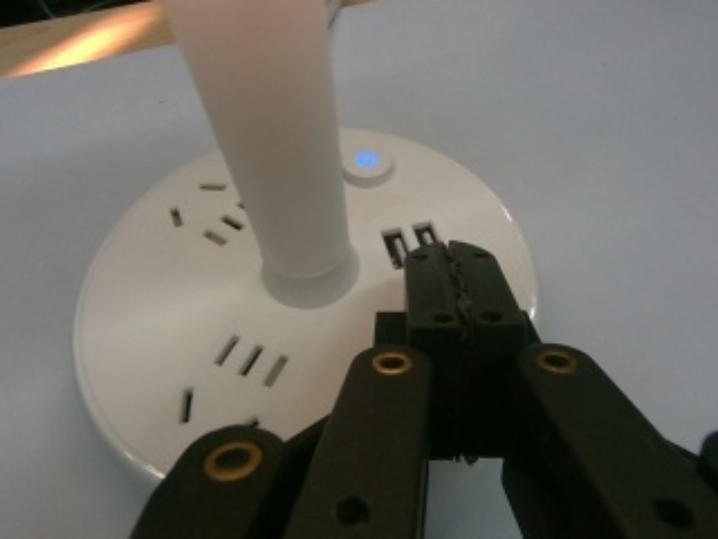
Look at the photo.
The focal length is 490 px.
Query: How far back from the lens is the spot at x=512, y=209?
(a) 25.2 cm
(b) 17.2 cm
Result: b
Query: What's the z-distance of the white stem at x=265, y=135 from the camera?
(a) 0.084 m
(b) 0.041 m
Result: a
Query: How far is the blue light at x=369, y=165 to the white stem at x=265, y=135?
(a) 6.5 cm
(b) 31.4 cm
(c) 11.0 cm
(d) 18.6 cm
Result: a
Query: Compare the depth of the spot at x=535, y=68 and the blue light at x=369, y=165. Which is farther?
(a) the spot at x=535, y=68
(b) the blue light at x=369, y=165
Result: a
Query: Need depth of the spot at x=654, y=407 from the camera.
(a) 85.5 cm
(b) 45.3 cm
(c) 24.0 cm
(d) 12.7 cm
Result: d
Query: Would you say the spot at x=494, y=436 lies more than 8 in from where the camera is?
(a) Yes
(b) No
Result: b
